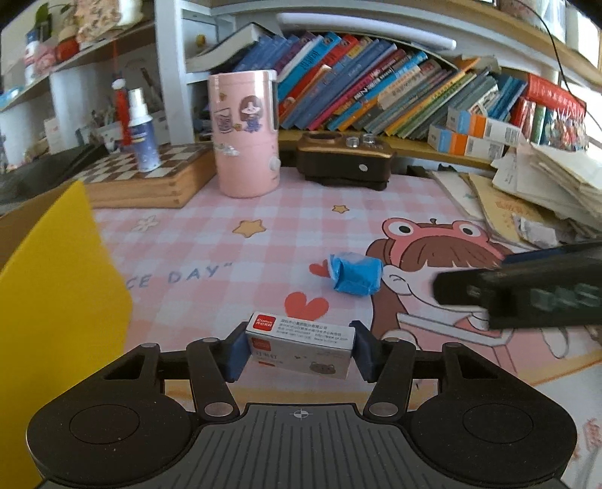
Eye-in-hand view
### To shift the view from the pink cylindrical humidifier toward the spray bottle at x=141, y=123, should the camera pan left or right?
left

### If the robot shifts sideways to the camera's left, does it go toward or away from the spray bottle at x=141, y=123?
toward

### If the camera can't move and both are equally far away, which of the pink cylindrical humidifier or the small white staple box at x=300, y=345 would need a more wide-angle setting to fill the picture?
the pink cylindrical humidifier

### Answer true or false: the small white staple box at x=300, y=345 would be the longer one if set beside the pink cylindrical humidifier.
false

